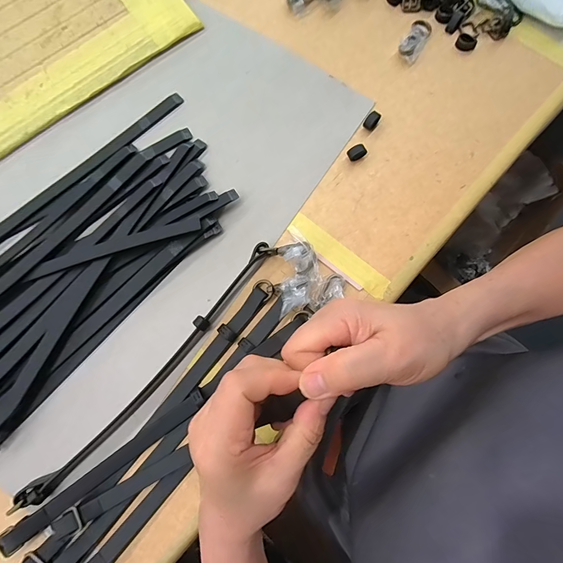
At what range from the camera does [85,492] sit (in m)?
0.312

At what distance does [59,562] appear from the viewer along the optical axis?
0.297 meters

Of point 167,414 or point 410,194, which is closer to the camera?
point 167,414

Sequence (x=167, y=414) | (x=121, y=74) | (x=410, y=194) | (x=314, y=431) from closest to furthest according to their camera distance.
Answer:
1. (x=314, y=431)
2. (x=167, y=414)
3. (x=410, y=194)
4. (x=121, y=74)

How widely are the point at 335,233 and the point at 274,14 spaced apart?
0.290 meters

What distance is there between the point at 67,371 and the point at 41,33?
0.407 metres

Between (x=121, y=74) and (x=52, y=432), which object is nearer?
(x=52, y=432)

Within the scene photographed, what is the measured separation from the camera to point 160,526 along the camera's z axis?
0.310 meters

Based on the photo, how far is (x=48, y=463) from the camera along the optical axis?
324mm

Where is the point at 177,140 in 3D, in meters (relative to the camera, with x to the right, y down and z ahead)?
(-0.119, -0.161, 0.390)

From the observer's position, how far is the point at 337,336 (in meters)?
0.214

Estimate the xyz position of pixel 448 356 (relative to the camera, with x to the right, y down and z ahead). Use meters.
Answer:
(0.105, 0.048, 0.212)

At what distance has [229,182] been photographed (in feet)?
1.243

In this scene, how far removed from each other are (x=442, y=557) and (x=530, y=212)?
1.168 meters

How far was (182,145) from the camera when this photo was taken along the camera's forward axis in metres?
0.388

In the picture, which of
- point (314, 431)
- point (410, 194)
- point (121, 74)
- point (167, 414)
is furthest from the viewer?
point (121, 74)

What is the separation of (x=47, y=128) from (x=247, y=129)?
0.233 m

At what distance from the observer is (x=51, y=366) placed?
33.8cm

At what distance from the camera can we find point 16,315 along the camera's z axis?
0.345 meters

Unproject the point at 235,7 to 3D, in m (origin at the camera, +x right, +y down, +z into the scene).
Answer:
(-0.057, -0.337, 0.424)

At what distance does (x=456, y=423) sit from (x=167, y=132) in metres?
0.410

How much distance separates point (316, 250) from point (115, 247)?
0.209 meters

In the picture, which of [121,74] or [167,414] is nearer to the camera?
[167,414]
